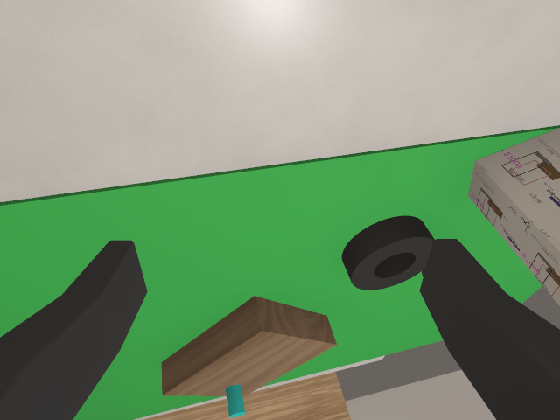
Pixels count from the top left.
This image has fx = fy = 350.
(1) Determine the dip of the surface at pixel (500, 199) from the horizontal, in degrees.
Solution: 90°
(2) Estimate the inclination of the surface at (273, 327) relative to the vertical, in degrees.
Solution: 0°
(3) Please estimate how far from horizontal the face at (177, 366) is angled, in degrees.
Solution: 90°
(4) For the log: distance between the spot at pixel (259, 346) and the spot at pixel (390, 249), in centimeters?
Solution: 13.0 centimeters
